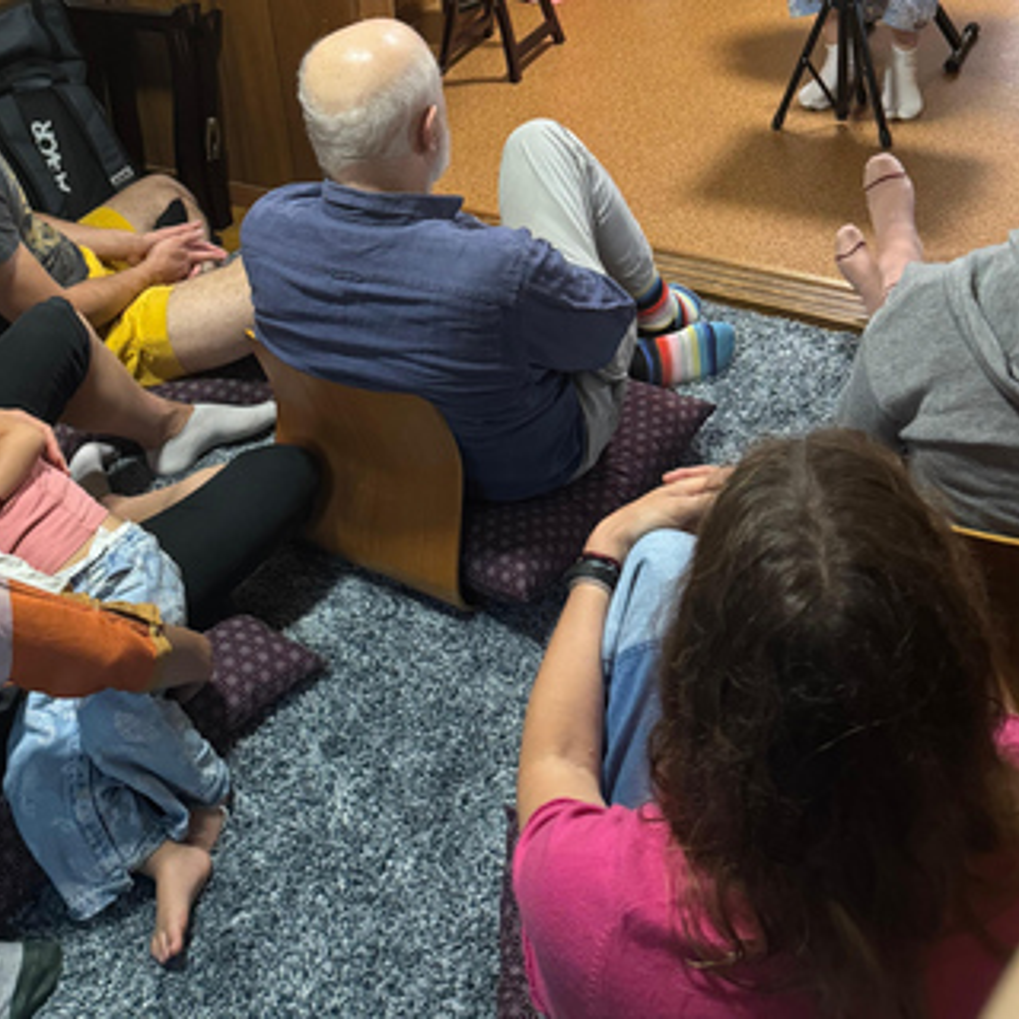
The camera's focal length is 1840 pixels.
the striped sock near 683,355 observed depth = 297 centimeters
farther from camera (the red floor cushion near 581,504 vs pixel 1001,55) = pixel 1001,55
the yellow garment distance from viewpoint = 304 centimeters
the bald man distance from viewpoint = 234 centimeters
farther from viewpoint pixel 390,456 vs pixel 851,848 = pixel 390,456
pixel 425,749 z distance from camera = 244 centimeters
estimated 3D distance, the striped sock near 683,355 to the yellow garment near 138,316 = 90 centimeters
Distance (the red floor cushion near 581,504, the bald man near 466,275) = 46 centimeters
